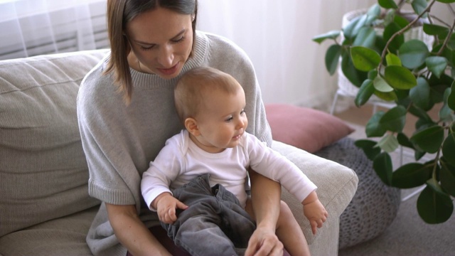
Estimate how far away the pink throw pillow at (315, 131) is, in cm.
210.0
